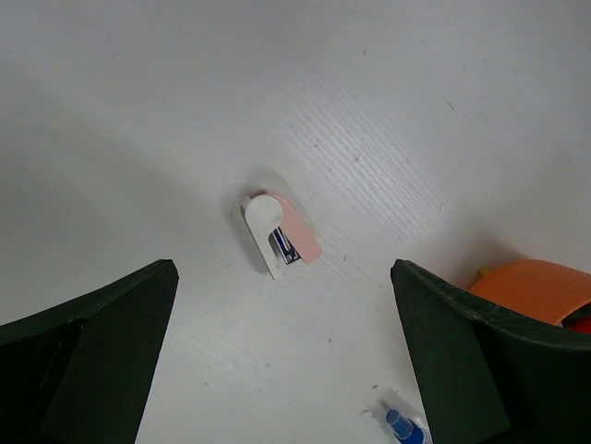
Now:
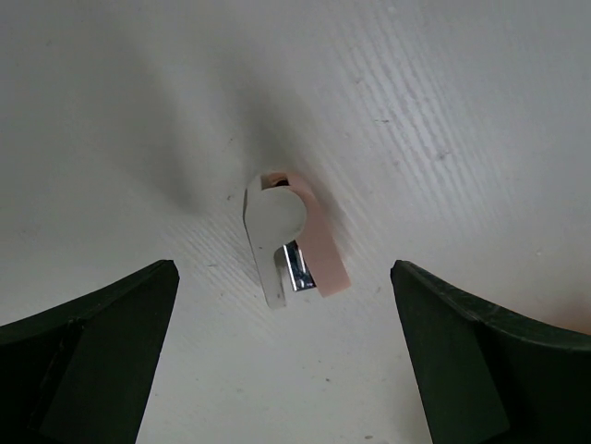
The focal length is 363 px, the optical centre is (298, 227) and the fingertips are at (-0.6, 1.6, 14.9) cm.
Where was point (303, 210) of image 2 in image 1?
[279, 206]
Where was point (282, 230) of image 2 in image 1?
[269, 221]
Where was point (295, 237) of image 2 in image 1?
[278, 224]
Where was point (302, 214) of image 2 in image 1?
[279, 208]
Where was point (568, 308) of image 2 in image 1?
[477, 243]
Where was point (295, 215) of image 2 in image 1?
[275, 210]
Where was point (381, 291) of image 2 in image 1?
[347, 259]
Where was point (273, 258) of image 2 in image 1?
[268, 242]
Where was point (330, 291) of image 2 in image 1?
[311, 260]
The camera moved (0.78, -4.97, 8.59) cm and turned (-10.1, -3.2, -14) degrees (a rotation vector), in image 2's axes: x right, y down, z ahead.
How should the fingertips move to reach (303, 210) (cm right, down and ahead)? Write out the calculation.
In image 1: (279, 206)
Lens distortion: small
Without the rotation = (279, 206) rotated by (10.1, 3.2, 14) degrees = (313, 140)
Parallax in y = 140 − 210 = -70 px
Pixels from centre = 140 − 227 = -87 px
Depth = (focal length × move down − pixels from centre × move ahead) ÷ parallax = (363 × (-4.97) − (-87) × 8.59) ÷ (-70) = (-1804.11 − (-747.33)) ÷ (-70) = -1056.78 ÷ (-70) = 15.1 cm
Right of the camera = (x − centre x) × depth ÷ focal length = (303 − 298) × 15.1 ÷ 363 = 0.2 cm
Down from the camera = (y − centre y) × depth ÷ focal length = (210 − 227) × 15.1 ÷ 363 = -0.7 cm
Offset = (right, down, depth) − fingertips = (0.2, -0.7, 15.1) − (-0.6, 1.6, 14.9) = (0.8, -2.3, 0.2) cm
Between the fingers? no
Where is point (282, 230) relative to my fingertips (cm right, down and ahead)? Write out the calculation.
In image 1: (269, 221)
Lens distortion: small
Without the rotation = (269, 221) rotated by (10.1, 3.2, 14) degrees = (299, 152)
Parallax in y = 152 − 230 = -78 px
Pixels from centre = 152 − 227 = -75 px
Depth = (focal length × move down − pixels from centre × move ahead) ÷ parallax = (363 × (-4.97) − (-75) × 8.59) ÷ (-78) = (-1804.11 − (-644.25)) ÷ (-78) = -1159.86 ÷ (-78) = 14.9 cm
Right of the camera = (x − centre x) × depth ÷ focal length = (282 − 298) × 14.9 ÷ 363 = -0.7 cm
Down from the camera = (y − centre y) × depth ÷ focal length = (230 − 227) × 14.9 ÷ 363 = 0.1 cm
Offset = (right, down, depth) − fingertips = (-0.7, 0.1, 14.9) − (-0.6, 1.6, 14.9) = (-0.1, -1.5, 0.0) cm
Between the fingers? maybe
